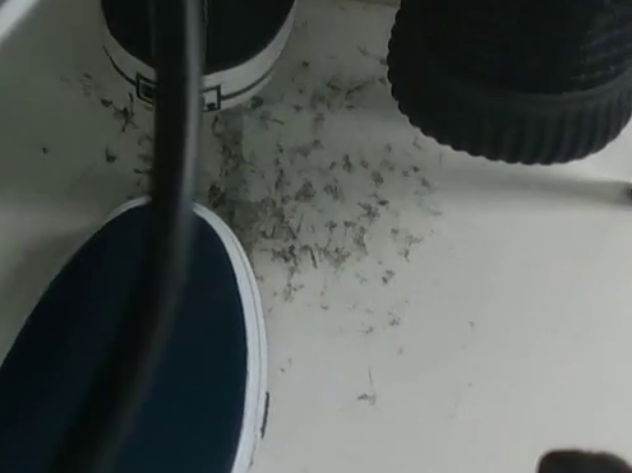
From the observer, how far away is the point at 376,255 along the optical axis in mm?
476

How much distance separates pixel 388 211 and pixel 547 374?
0.09 meters

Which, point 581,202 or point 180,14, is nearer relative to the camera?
point 180,14

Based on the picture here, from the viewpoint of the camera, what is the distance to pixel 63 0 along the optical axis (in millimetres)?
527

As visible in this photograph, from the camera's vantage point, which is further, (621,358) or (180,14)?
(621,358)

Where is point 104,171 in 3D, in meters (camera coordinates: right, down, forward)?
(-0.089, -0.028, 0.483)

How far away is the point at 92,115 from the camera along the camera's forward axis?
496mm

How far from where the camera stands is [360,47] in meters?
0.53

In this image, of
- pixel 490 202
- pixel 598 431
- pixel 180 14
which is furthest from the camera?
pixel 490 202

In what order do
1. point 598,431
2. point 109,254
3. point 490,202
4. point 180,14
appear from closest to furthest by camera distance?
1. point 180,14
2. point 109,254
3. point 598,431
4. point 490,202

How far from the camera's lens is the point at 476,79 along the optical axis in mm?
388

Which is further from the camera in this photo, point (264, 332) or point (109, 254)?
point (264, 332)

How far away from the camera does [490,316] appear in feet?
1.53

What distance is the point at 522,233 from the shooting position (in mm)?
489

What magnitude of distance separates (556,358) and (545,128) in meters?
0.11

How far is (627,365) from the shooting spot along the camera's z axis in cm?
46.4

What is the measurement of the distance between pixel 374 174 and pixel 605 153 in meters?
0.10

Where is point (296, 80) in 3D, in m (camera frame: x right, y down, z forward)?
(-0.009, -0.069, 0.517)

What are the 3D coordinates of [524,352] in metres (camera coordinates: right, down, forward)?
(0.080, 0.045, 0.461)

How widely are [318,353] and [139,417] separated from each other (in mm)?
100

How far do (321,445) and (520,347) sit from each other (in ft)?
0.29

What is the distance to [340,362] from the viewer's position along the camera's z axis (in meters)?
0.45
